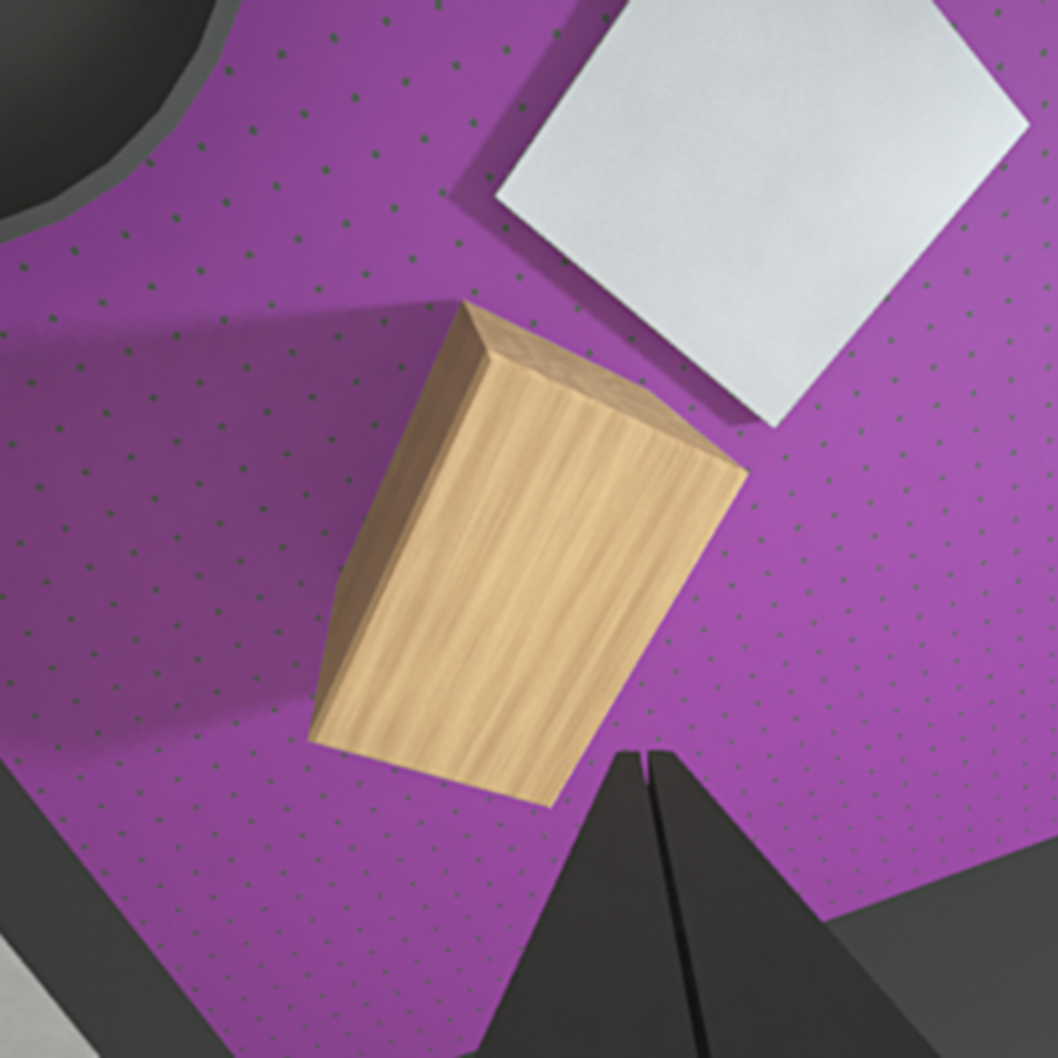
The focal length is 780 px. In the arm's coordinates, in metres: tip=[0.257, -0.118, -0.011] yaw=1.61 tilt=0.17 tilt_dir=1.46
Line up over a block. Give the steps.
Block: pixel (512, 563)
Going straight down, the gripper lands at: (584, 627)
Gap right in the image ≈ -0.012 m
Gap up in the image ≈ 0.014 m
Image right, in the arm's axes = (cos(yaw), sin(yaw)) = (cos(1.61), sin(1.61)) = (-0.039, 0.999)
Image up, in the arm's axes = (-sin(yaw), cos(yaw)) = (-0.999, -0.039)
Move = gap right × image right + gap up × image up = -0.012 × (-0.039, 0.999) + 0.014 × (-0.999, -0.039) = (-0.014, -0.013) m
Goal = tip + move = (0.257, -0.118) + (-0.014, -0.013) = (0.243, -0.131) m
Length of the move = √((-0.014)² + (-0.013)²) = 0.019 m
Lined up to begin with (within 0.02 m)? 0.019 < 0.02, so yes
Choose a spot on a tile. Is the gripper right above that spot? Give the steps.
Tile: pixel (761, 173)
Going straight down, the gripper lands at: (584, 627)
Gap right in the image ≈ 0.052 m
Gap up in the image ≈ 0.074 m
Image right, in the arm's axes = (cos(yaw), sin(yaw)) = (cos(1.61), sin(1.61)) = (-0.039, 0.999)
Image up, in the arm's axes = (-sin(yaw), cos(yaw)) = (-0.999, -0.039)
Move = gap right × image right + gap up × image up = 0.052 × (-0.039, 0.999) + 0.074 × (-0.999, -0.039) = (-0.076, 0.049) m
Goal = tip + move = (0.257, -0.118) + (-0.076, 0.049) = (0.181, -0.069) m
Length of the move = √((-0.076)² + 0.049²) = 0.090 m
Lined up (within 0.02 m)? 0.090 ≥ 0.02, so no
